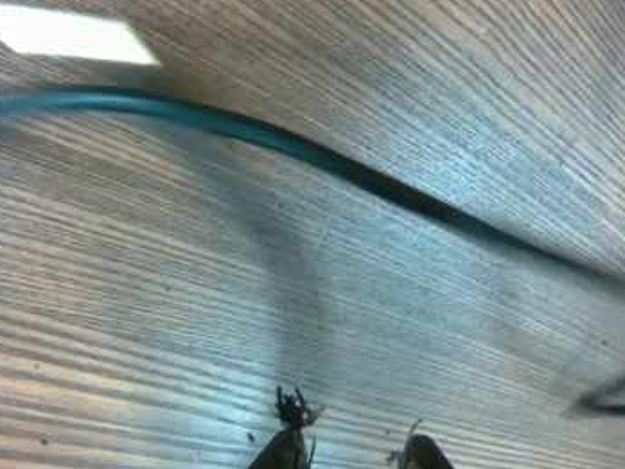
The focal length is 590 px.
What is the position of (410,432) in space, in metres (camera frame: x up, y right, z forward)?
(-0.093, 0.046, 0.267)

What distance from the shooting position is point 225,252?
0.596 feet

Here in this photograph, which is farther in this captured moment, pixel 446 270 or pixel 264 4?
pixel 446 270

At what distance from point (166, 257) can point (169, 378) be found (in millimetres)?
48

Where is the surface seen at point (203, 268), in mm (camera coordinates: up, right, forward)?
(-11, -33, 182)

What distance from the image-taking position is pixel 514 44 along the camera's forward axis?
18.2 cm

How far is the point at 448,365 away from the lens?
0.252 meters

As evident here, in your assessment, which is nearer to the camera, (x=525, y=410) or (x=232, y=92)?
(x=232, y=92)

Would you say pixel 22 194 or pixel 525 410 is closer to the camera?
pixel 22 194

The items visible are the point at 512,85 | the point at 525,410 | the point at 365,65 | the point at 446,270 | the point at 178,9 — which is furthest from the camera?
the point at 525,410

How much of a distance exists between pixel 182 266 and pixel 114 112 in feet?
0.165

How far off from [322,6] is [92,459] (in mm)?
165

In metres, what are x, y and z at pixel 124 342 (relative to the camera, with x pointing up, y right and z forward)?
(-0.033, -0.058, 0.185)

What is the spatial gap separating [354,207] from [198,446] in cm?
10.9

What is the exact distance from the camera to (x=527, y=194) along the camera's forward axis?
0.217m

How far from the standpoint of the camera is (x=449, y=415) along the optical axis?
0.898 ft

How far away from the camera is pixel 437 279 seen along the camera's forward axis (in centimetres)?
22.3

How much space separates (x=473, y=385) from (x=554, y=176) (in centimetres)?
10.7

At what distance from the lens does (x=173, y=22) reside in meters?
0.144

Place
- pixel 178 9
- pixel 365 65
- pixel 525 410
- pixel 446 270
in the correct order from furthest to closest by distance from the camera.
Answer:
pixel 525 410 → pixel 446 270 → pixel 365 65 → pixel 178 9

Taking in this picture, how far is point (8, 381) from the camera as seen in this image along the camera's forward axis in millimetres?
177

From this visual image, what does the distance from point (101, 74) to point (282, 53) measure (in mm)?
45

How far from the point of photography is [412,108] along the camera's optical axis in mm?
180
